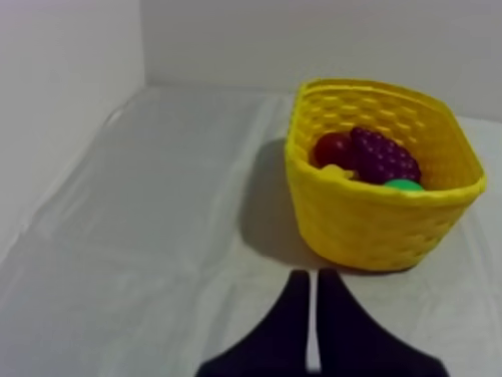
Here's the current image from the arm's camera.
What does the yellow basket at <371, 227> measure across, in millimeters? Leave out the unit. 162
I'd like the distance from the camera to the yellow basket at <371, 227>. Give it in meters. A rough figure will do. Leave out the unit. 0.32
